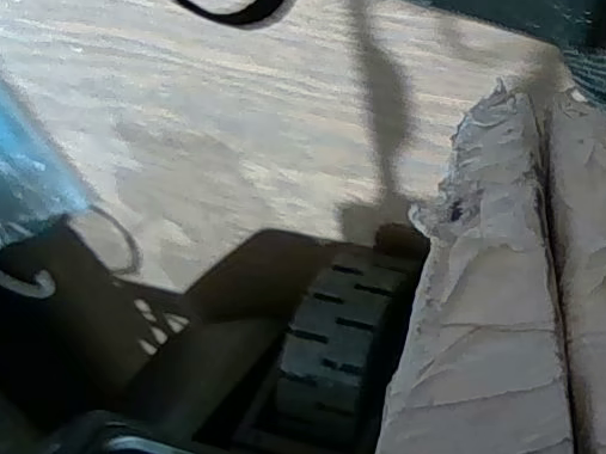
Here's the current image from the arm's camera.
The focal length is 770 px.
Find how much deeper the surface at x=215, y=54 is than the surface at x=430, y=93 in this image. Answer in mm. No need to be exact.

About 73mm.

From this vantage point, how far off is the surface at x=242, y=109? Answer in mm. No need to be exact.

About 523mm.

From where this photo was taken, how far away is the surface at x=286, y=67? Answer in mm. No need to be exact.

About 471mm.

